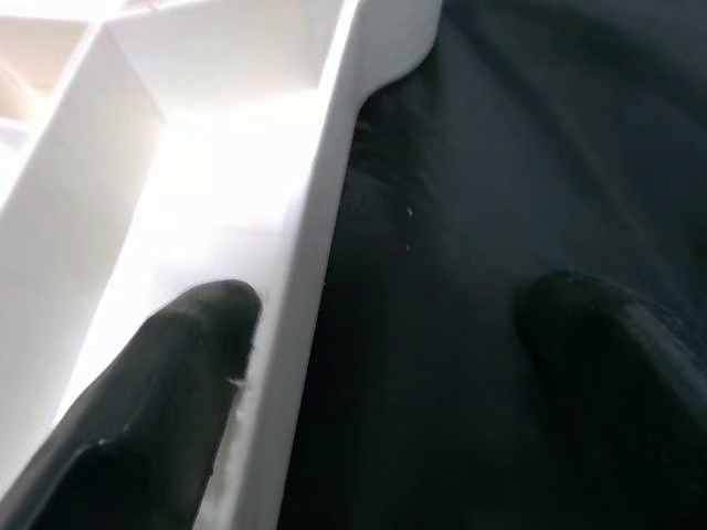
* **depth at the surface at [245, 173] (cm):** 13.8
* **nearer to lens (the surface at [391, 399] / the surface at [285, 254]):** surface at [285, 254]
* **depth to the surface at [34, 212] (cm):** 10.6
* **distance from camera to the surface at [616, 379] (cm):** 6.7
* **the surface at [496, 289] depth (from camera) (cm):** 10.8
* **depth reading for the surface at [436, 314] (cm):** 10.6
